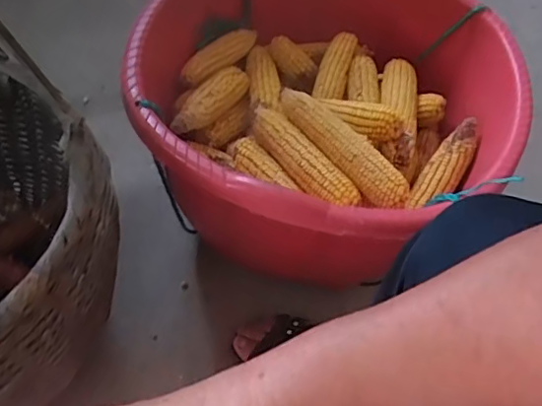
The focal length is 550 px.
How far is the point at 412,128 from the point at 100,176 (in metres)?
0.421

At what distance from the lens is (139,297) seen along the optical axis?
0.769 metres

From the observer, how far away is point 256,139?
692mm

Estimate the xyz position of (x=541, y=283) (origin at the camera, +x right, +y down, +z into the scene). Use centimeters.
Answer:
(11.2, 3.3, 22.7)

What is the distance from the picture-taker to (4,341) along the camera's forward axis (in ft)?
1.402

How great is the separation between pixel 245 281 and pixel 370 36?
433 mm

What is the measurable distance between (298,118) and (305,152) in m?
0.047

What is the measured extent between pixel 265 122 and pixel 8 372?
15.27 inches

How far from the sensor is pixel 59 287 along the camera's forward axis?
459mm

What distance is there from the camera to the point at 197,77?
0.756 m

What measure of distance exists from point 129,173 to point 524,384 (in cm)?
83.9

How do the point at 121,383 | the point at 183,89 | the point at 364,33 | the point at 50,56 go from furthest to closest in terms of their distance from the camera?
the point at 50,56
the point at 364,33
the point at 183,89
the point at 121,383

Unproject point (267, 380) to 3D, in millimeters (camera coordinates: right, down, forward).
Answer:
(-1, 71, 219)

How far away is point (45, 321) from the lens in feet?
1.496

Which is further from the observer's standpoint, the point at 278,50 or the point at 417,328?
the point at 278,50

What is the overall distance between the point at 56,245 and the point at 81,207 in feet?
0.149

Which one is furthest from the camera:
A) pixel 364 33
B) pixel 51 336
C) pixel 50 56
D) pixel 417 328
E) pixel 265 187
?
pixel 50 56

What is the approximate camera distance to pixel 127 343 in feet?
2.408

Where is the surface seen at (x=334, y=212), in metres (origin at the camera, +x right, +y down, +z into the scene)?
(0.060, 0.009, 0.521)

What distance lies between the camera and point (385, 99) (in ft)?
2.628

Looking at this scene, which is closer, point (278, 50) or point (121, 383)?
point (121, 383)

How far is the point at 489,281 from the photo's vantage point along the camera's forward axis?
23.4 cm

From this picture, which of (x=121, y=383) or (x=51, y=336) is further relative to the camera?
(x=121, y=383)
